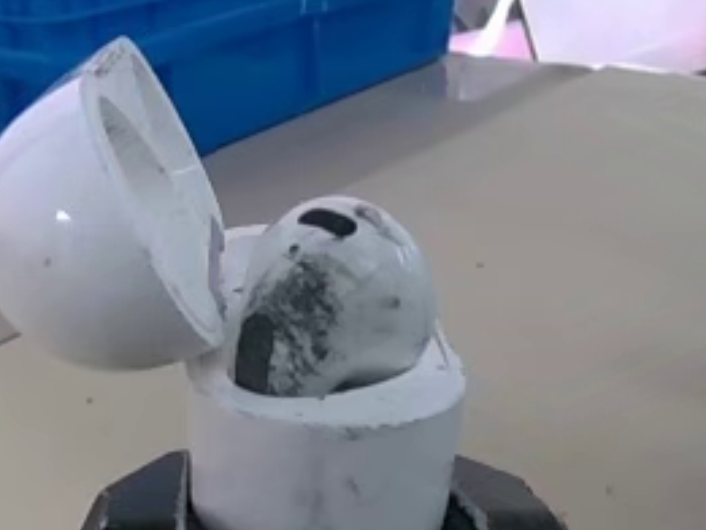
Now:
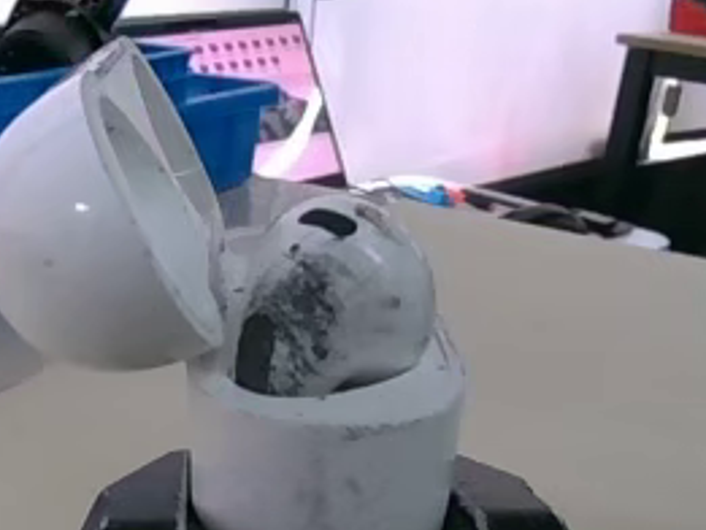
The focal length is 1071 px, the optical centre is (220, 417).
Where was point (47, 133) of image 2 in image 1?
on the gripper
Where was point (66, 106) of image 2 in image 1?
on the gripper
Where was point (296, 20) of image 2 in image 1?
out of view
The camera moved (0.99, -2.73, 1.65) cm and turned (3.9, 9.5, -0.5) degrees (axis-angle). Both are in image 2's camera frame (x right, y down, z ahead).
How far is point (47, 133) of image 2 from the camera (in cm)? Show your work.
In image 1: it moves with the camera, so can't triangulate
Depth ~ 6.8 cm
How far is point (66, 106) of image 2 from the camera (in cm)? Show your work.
In image 1: it moves with the camera, so can't triangulate
Depth ~ 6.9 cm
